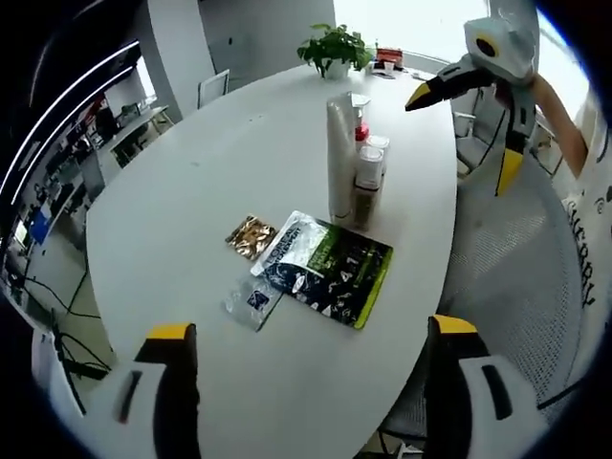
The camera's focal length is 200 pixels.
> If I'm looking through this camera, how far away is the surface at x=446, y=291? I need it in cm. Leave out the unit.
22.6
> Quick check: how far is the surface at x=215, y=239 from the surface at x=402, y=360? I need it in cm. Leave out the unit.
31.4
> How far into the scene is the surface at x=312, y=219, counting from the camera? I need it in cm. Leave out the unit.
30.1
